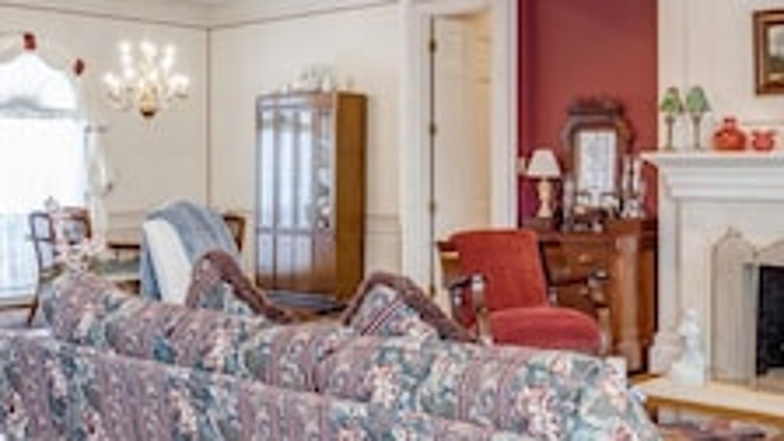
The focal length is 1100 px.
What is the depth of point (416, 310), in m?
2.594
